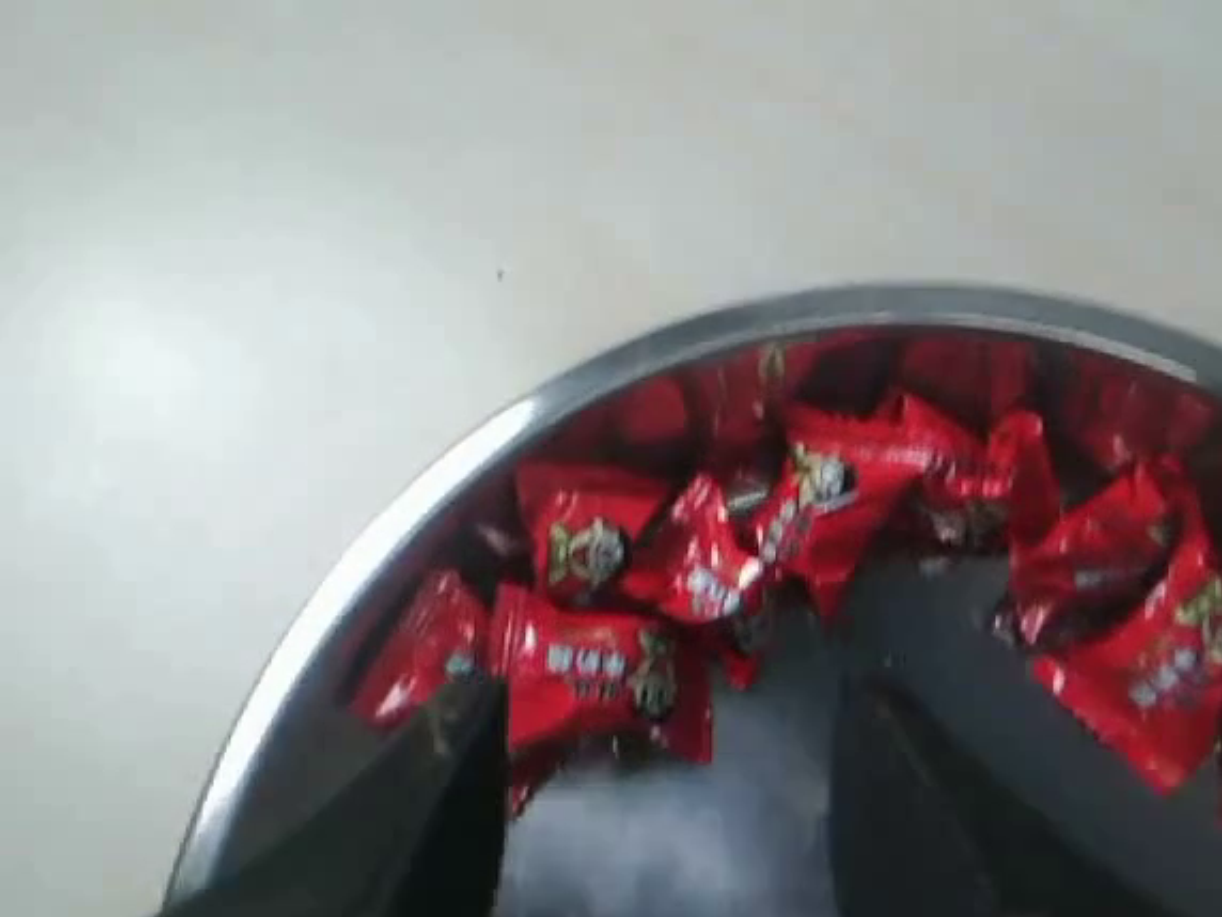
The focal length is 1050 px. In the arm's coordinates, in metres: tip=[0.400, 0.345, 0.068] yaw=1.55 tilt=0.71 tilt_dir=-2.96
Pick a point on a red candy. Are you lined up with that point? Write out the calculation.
Red candy: at (434, 646)
Spot straight below the gripper: (740, 785)
Gap right in the picture ≈ -0.053 m
Gap up in the picture ≈ 0.022 m
Picture right, in the arm's axes = (cos(yaw), sin(yaw)) = (cos(1.55), sin(1.55)) = (0.021, 1.000)
Picture up, in the arm's axes = (-sin(yaw), cos(yaw)) = (-1.000, 0.021)
Move = gap right * picture right + gap up * picture up = -0.053 * (0.021, 1.000) + 0.022 * (-1.000, 0.021) = (-0.023, -0.053) m
Goal = tip + move = (0.400, 0.345) + (-0.023, -0.053) = (0.377, 0.292) m
Length of the move = sqrt((-0.023)^2 + (-0.053)^2) = 0.058 m
Lined up (within 0.02 m)? 0.058 >= 0.02, so no
